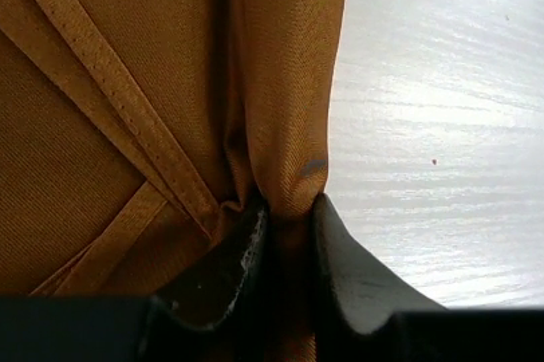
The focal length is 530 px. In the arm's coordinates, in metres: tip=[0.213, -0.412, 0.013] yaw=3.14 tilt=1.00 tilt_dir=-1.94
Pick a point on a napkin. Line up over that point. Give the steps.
Napkin: pixel (58, 85)
Spot straight below the gripper: (286, 206)
Offset right in the image ≈ -0.060 m
Offset up in the image ≈ 0.031 m
Image right, in the arm's axes = (cos(yaw), sin(yaw)) = (cos(3.14), sin(3.14)) = (-1.000, 0.002)
Image up, in the arm's axes = (-sin(yaw), cos(yaw)) = (-0.002, -1.000)
Move = offset right × image right + offset up × image up = -0.060 × (-1.000, 0.002) + 0.031 × (-0.002, -1.000) = (0.060, -0.031) m
Goal = tip + move = (0.213, -0.412) + (0.060, -0.031) = (0.273, -0.443) m
Distance to move = √(0.060² + (-0.031)²) = 0.068 m
Lined up already (within 0.02 m)? 0.068 ≥ 0.02, so no
